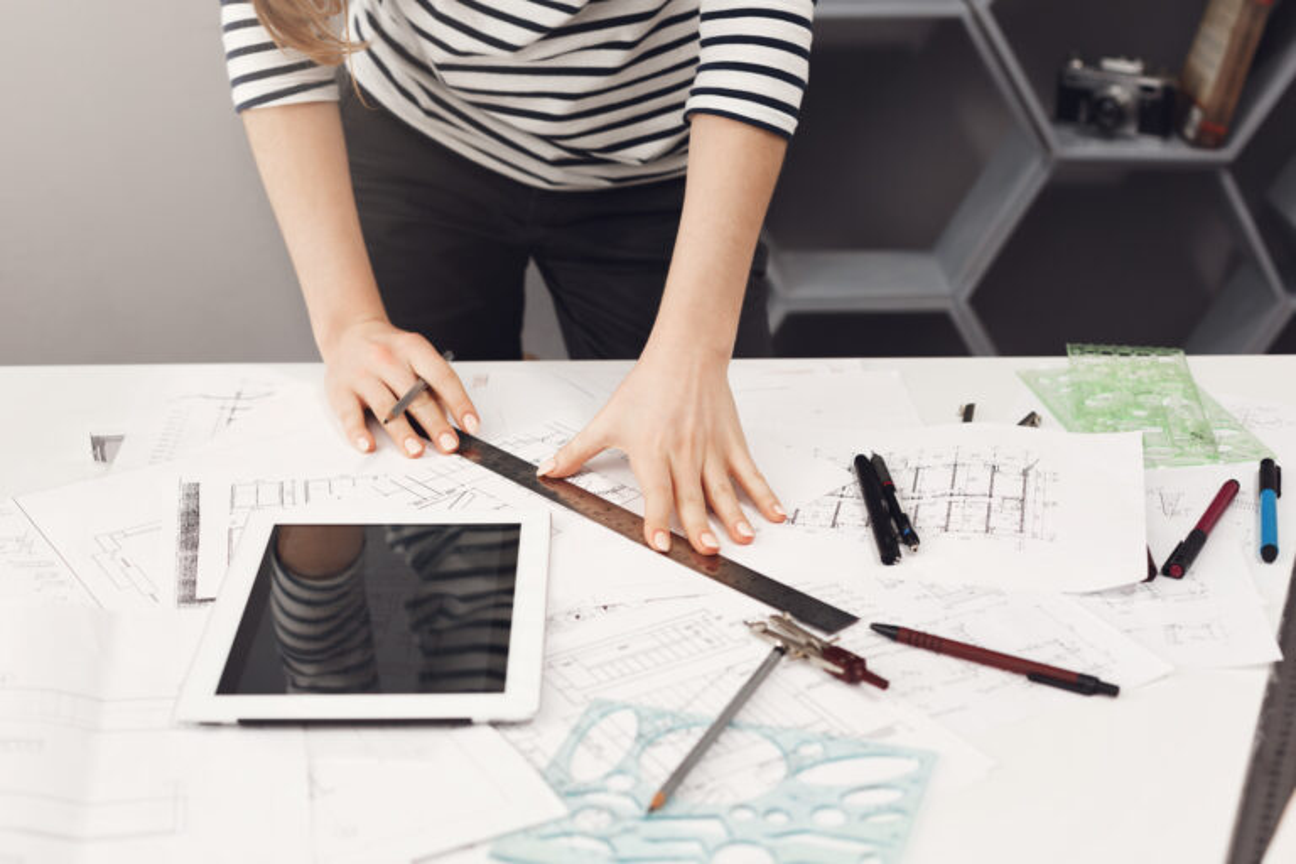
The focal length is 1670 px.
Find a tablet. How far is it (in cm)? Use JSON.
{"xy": [377, 621], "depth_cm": 86.9}
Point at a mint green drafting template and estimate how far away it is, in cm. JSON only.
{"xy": [1143, 404], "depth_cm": 112.1}
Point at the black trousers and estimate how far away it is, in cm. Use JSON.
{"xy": [493, 240], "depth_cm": 135.1}
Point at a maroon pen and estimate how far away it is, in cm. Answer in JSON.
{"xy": [999, 660], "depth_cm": 86.7}
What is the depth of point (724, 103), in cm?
105.8
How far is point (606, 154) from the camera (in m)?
1.256
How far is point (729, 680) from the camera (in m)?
0.852
